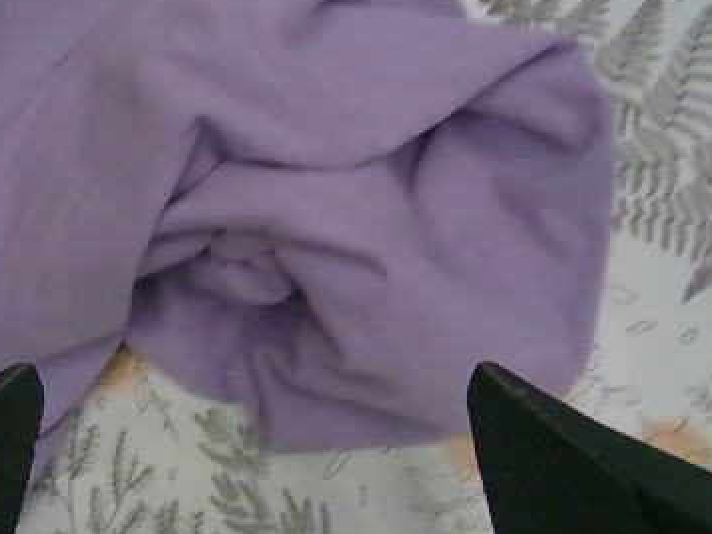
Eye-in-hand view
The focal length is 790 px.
- how much farther the spot at [445, 495] is than the spot at [357, 212]: 0.052 m
- the spot at [298, 24] or the spot at [377, 483] farther away: the spot at [377, 483]
- d(the spot at [357, 212], the spot at [377, 483]): 0.103 m
- range to the spot at [567, 493]: 0.107 m
- the spot at [274, 347] camera distance: 0.251 m
- the spot at [290, 465] camera range: 0.269 m
- the spot at [445, 495] distance from the spot at [290, 465]: 0.053 m
